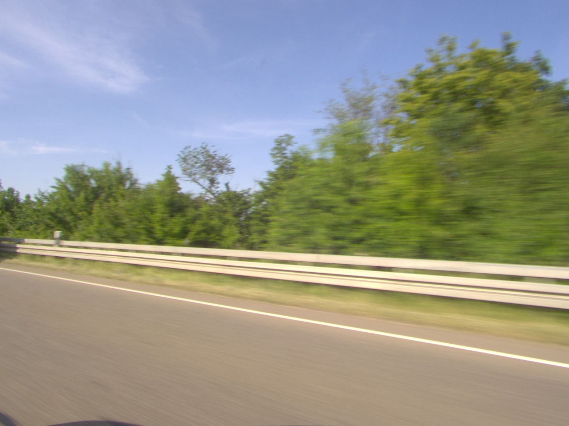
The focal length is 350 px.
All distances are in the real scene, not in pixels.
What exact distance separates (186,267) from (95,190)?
48.6 feet

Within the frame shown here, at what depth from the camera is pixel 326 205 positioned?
1115cm

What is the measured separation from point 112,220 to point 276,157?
14.1 metres

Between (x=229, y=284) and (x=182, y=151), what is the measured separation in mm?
26826

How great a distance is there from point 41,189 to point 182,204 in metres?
17.0

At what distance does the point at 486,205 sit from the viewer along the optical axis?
27.7 feet

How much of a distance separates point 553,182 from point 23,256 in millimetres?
17593

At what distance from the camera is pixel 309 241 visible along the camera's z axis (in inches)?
400

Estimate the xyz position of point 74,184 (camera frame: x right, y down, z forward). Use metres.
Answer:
(-11.65, -1.54, 19.79)

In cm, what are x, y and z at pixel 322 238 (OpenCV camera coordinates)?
(111, 71, 1017)

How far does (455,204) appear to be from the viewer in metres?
8.68

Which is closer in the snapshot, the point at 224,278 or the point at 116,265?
the point at 224,278

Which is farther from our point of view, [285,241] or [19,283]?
[285,241]

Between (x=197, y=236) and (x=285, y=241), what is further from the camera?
(x=197, y=236)

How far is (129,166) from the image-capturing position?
71.8ft

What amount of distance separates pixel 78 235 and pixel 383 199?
16014 mm

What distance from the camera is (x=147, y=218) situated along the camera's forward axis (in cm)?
1619

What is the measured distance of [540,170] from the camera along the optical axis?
797 cm

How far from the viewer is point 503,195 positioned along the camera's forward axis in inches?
317

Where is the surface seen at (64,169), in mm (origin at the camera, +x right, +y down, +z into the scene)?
(-13835, -2649, 22407)

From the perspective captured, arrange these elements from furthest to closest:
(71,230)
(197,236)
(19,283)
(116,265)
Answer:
1. (71,230)
2. (197,236)
3. (116,265)
4. (19,283)

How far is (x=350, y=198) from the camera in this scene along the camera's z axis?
1005cm

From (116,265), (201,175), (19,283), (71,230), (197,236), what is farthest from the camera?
(201,175)
